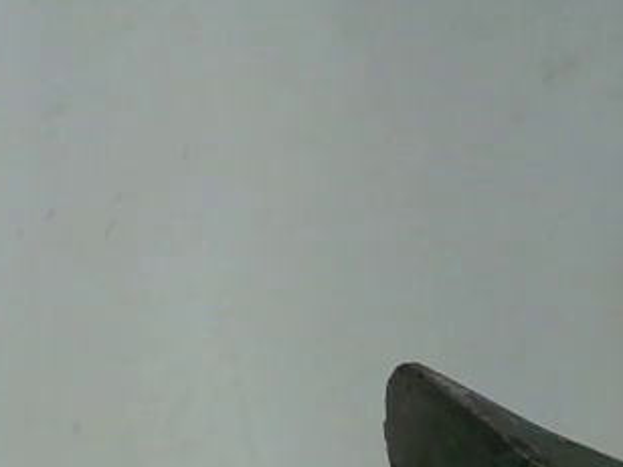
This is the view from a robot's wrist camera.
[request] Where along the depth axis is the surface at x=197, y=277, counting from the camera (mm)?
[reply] 461 millimeters
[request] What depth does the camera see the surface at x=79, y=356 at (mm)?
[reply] 487 millimeters
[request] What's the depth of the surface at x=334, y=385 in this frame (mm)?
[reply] 410 millimeters
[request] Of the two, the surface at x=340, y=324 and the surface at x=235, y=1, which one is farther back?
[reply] The surface at x=235, y=1
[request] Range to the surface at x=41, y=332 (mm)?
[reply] 508 millimeters
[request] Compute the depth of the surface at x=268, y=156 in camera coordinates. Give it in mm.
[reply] 458 millimeters
